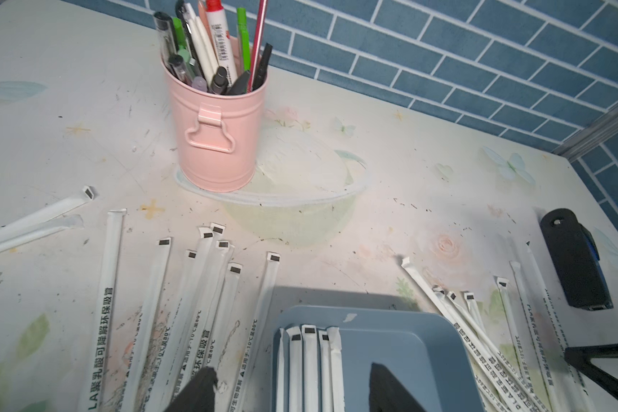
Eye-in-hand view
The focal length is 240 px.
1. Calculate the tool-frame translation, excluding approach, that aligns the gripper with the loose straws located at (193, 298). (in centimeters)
You'd move 9.0 cm left and 6.6 cm down.
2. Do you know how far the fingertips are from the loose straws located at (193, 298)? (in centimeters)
Estimated at 15.8 cm.
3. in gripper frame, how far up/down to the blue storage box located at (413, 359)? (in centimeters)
Move the gripper 13.7 cm down.
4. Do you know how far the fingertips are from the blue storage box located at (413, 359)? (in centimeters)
Estimated at 21.5 cm.
